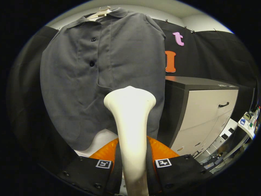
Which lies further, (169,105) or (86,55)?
(169,105)

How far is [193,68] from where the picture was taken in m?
1.005

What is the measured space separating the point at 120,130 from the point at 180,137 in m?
0.305

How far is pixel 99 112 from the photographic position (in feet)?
0.792

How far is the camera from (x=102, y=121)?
249 mm

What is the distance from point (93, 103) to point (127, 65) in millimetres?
153

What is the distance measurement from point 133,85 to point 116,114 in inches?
5.30

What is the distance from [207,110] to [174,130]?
157 millimetres

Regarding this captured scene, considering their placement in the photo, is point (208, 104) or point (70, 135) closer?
point (208, 104)

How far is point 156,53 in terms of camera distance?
22.0cm

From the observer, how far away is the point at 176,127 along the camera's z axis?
25.3 cm

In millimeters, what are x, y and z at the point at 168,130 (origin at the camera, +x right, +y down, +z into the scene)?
(146, 144, 303)

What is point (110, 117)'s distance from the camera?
250 mm

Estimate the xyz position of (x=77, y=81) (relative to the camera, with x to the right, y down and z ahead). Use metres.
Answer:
(-0.148, -0.053, 0.216)

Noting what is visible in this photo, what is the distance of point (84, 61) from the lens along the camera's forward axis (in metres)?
0.209

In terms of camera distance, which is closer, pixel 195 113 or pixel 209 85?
pixel 209 85

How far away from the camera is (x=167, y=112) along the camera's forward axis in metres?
0.289

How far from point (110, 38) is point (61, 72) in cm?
18.8

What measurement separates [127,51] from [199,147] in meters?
0.957

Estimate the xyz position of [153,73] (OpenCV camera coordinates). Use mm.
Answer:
(63, -80, 237)

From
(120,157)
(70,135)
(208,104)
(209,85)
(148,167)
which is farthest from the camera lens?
(70,135)

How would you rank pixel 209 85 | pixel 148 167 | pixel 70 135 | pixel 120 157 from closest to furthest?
pixel 148 167 → pixel 120 157 → pixel 209 85 → pixel 70 135

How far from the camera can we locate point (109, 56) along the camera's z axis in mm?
221
